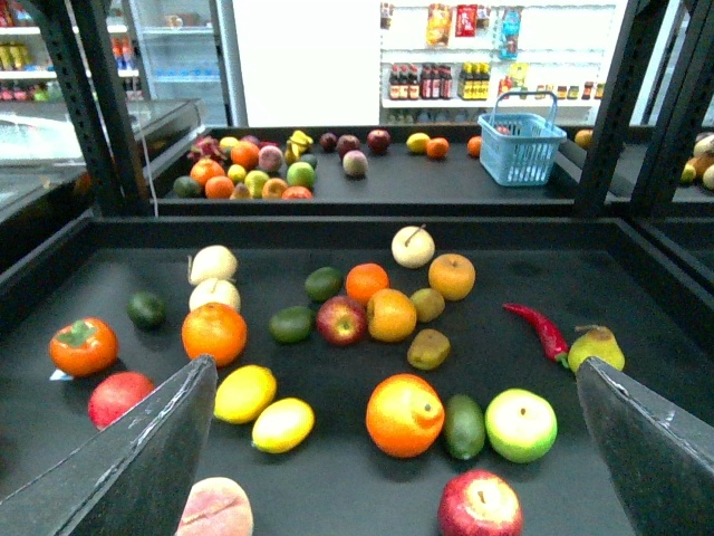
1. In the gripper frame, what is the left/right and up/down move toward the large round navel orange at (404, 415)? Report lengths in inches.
right 1.8 inches, down 12.8 inches
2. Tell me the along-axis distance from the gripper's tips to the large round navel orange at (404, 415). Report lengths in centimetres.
28.2 centimetres
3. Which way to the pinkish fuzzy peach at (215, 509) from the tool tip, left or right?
left
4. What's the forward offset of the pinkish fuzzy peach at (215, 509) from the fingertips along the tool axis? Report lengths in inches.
7.1 inches
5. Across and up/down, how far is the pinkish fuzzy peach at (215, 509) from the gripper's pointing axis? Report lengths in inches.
left 5.7 inches, down 13.5 inches
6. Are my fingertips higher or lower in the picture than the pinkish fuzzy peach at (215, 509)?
higher
